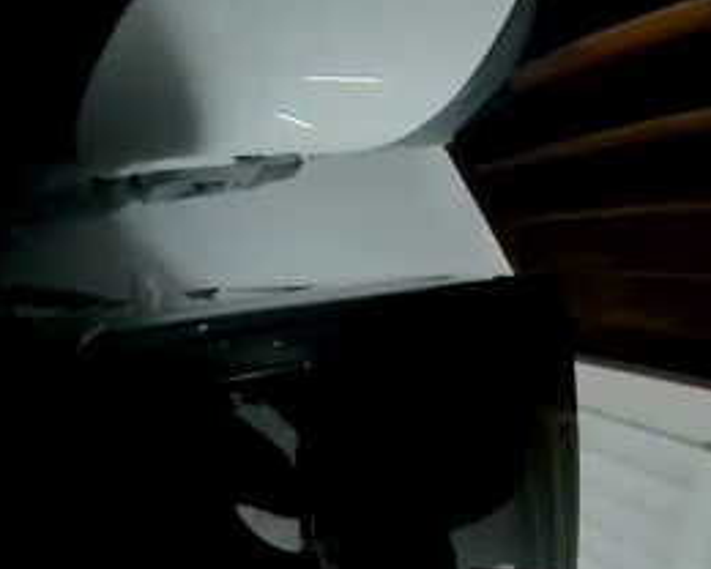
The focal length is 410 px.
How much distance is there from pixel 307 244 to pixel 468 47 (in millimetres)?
1325

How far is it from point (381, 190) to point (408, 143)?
1269 millimetres

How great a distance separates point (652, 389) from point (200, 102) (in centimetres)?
186.8

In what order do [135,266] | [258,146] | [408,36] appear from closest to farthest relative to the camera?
1. [408,36]
2. [258,146]
3. [135,266]

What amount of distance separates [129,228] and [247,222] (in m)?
0.399

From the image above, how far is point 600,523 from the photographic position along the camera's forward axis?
1936 mm

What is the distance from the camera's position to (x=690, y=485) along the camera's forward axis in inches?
56.86

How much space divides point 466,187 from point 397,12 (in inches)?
64.86

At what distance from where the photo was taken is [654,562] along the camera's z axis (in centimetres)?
156.3

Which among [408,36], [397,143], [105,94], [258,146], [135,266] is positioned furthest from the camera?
[135,266]

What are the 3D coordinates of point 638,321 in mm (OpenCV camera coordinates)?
(1198, 113, 1512)

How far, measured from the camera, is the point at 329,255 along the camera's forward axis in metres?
1.649

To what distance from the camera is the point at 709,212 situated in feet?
3.618

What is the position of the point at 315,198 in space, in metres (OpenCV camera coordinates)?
(-0.151, -0.327, 1.604)

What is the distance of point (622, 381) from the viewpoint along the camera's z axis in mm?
1580

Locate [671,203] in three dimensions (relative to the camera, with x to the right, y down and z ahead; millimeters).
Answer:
(995, -309, 1122)

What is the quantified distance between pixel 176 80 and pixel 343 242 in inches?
55.61

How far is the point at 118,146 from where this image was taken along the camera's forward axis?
0.287 m

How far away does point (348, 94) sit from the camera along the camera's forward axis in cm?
31.9

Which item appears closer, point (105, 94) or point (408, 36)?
point (105, 94)

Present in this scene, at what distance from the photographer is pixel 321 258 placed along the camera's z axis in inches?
64.52

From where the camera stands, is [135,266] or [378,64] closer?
[378,64]

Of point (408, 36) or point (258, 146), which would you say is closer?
point (408, 36)
